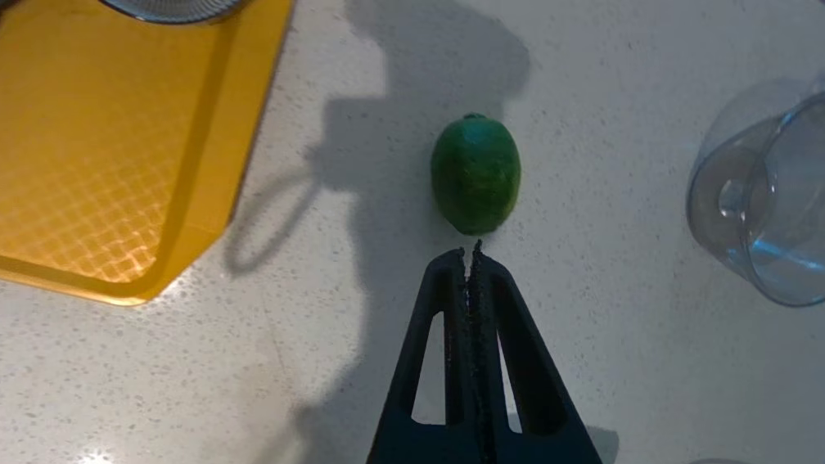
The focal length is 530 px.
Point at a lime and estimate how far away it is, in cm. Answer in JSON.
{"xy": [476, 173], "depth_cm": 35.4}
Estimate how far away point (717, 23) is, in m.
0.449
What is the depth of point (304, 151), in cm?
37.4
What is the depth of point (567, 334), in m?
0.481
